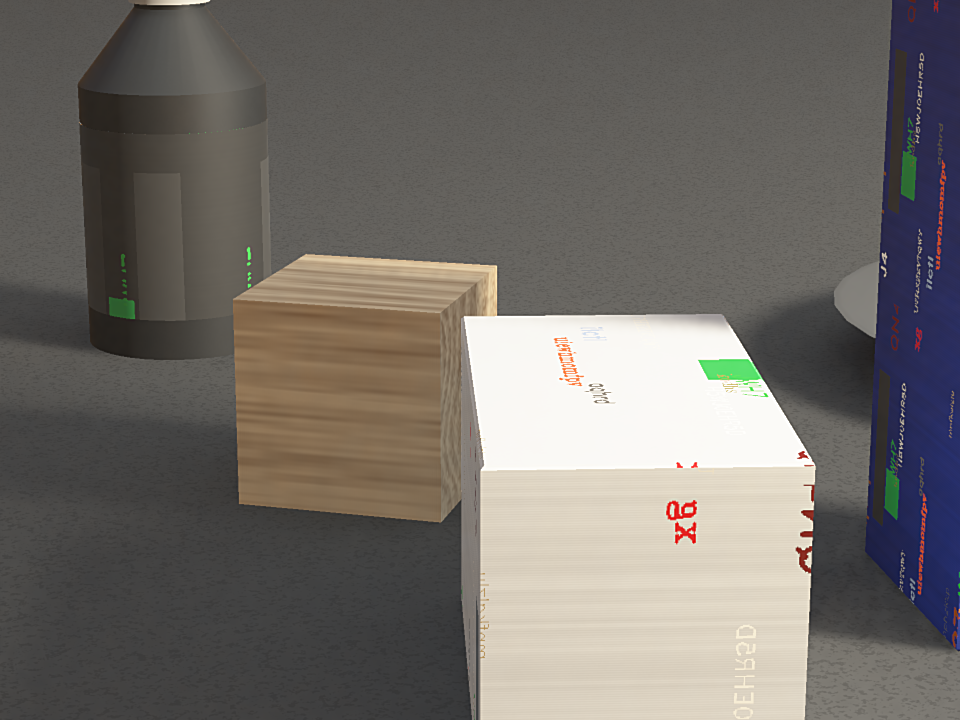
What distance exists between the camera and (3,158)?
3.994 ft

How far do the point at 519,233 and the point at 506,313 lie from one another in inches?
6.10

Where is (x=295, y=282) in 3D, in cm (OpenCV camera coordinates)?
(-5.5, -2.3, 65.2)

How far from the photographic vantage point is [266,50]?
1.679 meters

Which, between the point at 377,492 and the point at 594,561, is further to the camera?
the point at 377,492

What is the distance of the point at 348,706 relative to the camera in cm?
50.8

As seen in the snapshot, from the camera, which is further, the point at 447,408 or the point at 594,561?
the point at 447,408

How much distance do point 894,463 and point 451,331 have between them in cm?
13.3

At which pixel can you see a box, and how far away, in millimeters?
[629,523], 438 millimeters

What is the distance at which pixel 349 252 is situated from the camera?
98.2cm

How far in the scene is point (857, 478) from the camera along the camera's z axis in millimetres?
671

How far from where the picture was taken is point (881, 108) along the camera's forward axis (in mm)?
1395

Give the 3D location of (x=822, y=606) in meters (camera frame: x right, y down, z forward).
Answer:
(0.089, 0.064, 0.569)

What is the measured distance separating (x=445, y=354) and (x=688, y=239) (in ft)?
1.324

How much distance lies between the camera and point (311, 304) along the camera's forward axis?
2.052 feet

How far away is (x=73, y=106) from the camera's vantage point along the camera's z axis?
1.403 metres

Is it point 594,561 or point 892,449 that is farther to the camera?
point 892,449

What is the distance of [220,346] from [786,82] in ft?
2.585
